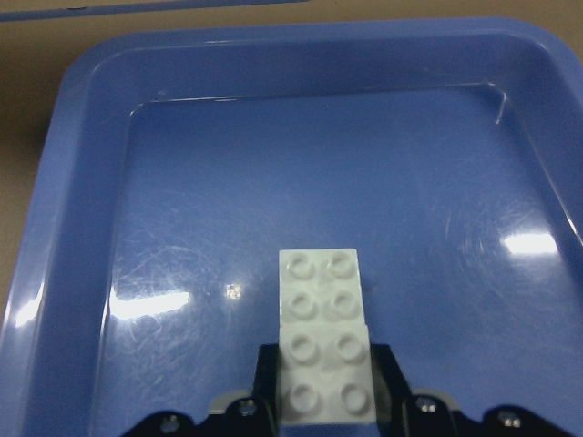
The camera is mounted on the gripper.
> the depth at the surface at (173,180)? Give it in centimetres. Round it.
Roughly 21 centimetres.
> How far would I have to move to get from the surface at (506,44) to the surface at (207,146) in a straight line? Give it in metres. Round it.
Roughly 0.18 metres.
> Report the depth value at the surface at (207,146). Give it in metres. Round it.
Roughly 0.23 metres.
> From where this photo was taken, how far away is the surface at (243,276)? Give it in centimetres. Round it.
Roughly 19 centimetres.
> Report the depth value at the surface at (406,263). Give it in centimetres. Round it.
Roughly 19 centimetres.
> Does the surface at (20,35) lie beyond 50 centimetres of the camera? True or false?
False.
